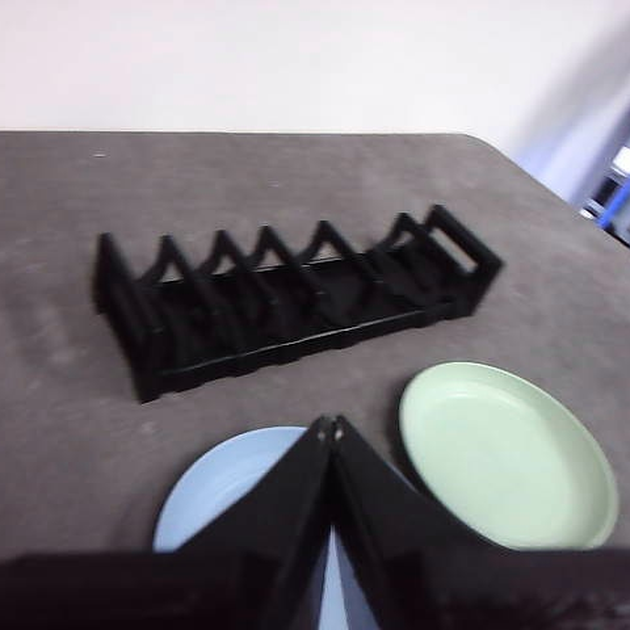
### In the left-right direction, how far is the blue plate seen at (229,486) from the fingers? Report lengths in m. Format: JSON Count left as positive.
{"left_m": 0.072}

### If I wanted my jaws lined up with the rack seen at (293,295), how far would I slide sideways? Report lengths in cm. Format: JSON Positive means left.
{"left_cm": 3.5}

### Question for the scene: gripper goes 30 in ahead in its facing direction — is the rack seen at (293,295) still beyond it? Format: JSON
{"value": false}

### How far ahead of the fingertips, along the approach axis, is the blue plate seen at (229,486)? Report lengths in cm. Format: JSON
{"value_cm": 24.3}

